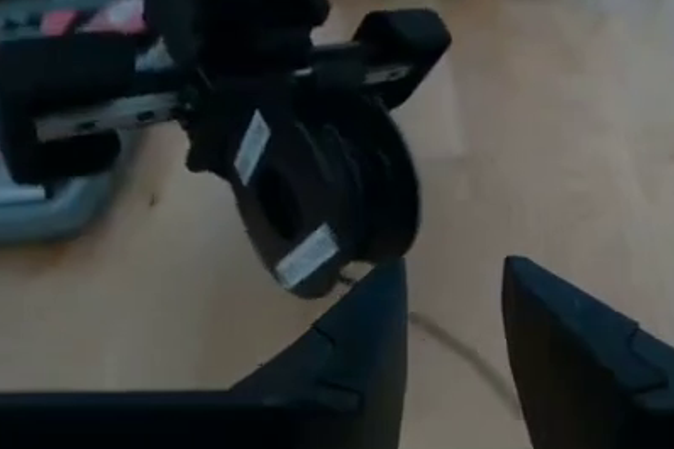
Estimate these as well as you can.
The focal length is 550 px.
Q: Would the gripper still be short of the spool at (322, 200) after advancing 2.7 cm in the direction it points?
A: yes
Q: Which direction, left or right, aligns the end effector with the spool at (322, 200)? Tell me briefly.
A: Left, I think.
